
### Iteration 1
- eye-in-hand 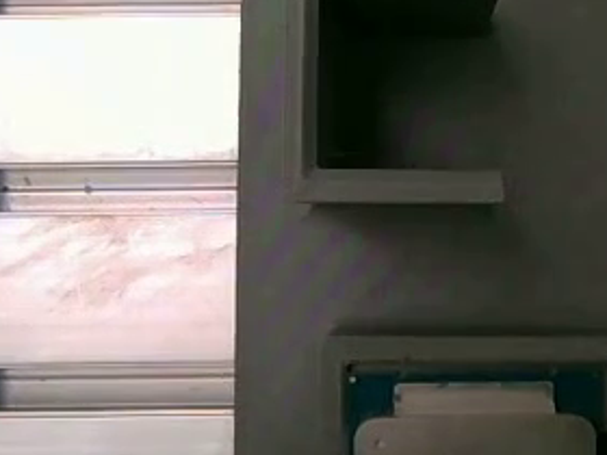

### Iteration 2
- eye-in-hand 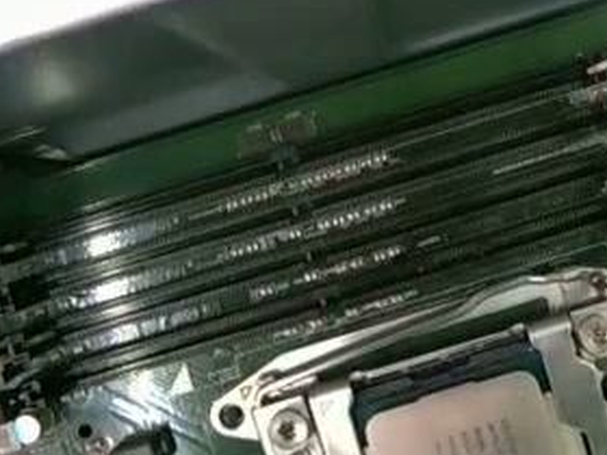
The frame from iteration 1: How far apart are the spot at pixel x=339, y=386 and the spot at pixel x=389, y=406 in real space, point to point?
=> ~0.009 m.
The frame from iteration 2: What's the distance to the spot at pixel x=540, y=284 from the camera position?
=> ~0.183 m.
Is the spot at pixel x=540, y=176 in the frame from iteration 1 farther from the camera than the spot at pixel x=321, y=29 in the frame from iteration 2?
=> Yes.
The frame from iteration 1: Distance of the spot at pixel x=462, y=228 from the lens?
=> ~0.164 m.
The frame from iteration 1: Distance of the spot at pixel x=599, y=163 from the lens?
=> ~0.160 m.
